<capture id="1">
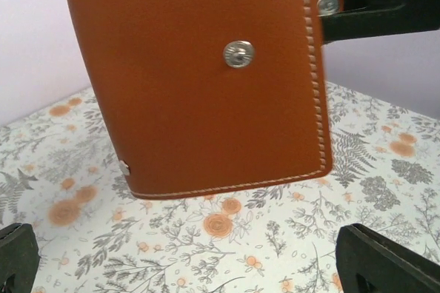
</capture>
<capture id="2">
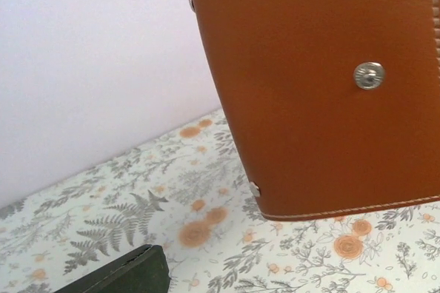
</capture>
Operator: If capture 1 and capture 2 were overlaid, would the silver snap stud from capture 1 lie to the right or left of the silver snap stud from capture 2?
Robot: Left.
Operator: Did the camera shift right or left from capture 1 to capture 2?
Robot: Left.
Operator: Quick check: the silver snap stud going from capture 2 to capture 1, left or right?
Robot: Left.
